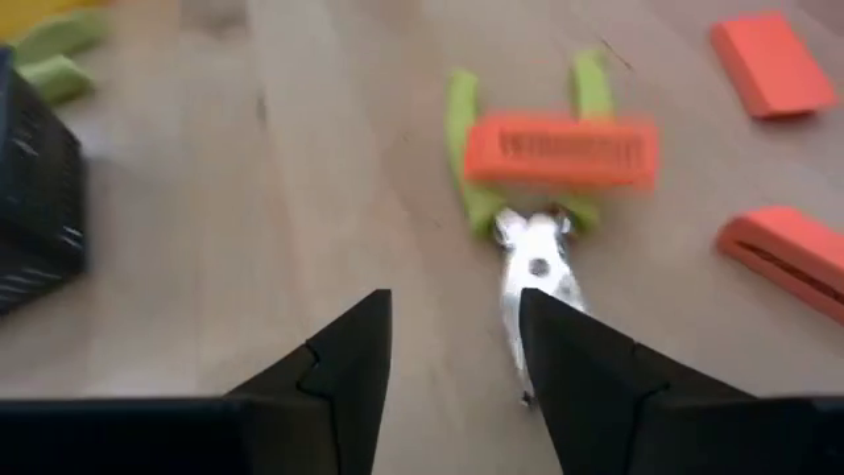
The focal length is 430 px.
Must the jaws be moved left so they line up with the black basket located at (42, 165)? yep
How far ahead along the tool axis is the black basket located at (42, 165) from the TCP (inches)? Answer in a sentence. The approach-axis offset between the TCP and the black basket located at (42, 165) is 3.5 inches.
